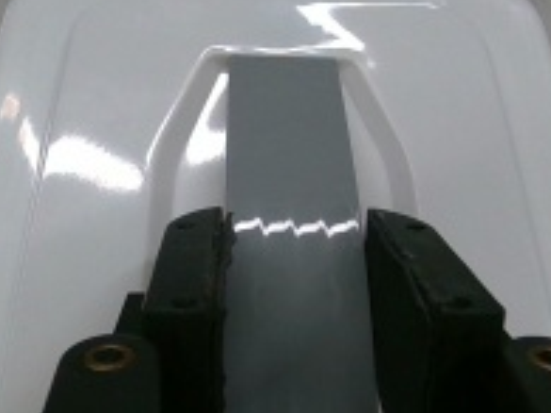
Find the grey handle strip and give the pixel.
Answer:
(295, 304)

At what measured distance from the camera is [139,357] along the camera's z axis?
0.070 meters

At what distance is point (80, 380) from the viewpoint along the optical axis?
6.5cm

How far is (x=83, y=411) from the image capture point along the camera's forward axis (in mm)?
60

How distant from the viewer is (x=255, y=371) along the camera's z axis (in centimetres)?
9.0

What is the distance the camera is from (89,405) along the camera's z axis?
0.201 feet

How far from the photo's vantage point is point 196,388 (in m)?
0.077
